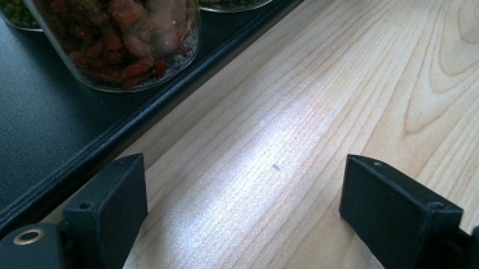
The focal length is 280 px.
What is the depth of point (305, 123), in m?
0.125
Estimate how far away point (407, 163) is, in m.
0.112
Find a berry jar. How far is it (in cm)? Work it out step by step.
Pixel: (123, 41)
Endpoints: (54, 46), (197, 46)
Size in pixels = 197 - 54 = 143 px
True size ~ 5.8 cm
Distance = focal length * true size / size in pixels = 280 * 5.8 / 143 = 11.4 cm
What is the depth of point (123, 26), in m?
0.099
